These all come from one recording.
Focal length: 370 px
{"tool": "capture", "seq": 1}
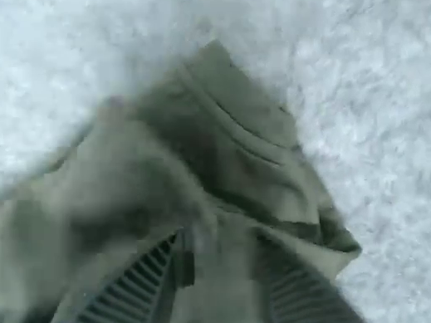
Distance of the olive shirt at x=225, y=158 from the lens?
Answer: 171 millimetres
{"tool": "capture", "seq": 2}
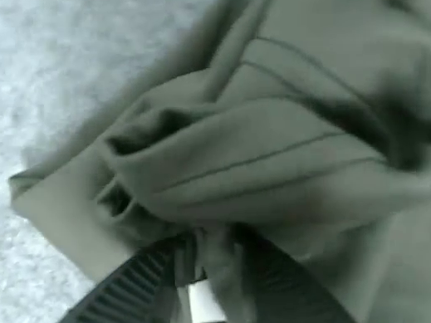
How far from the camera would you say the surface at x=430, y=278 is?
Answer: 130 millimetres
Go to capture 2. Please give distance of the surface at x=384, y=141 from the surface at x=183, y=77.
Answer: 66 millimetres
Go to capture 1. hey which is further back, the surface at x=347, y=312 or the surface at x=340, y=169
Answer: the surface at x=340, y=169
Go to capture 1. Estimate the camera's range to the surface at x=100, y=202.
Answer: 165 millimetres
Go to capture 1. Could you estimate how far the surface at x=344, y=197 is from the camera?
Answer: 192 millimetres
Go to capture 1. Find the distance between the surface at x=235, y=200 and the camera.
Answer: 171 millimetres
